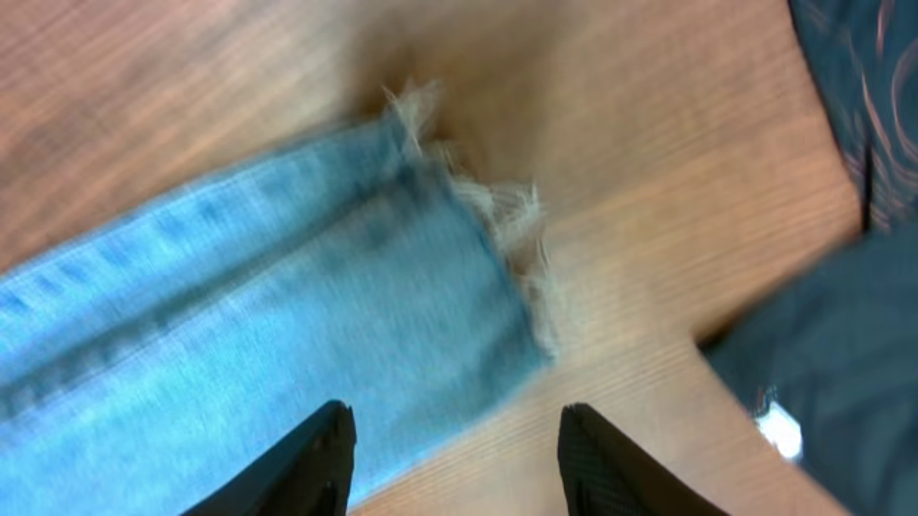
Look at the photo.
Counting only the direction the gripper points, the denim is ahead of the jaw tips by 8.9 cm.
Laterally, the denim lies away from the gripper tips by 6.1 cm to the left.
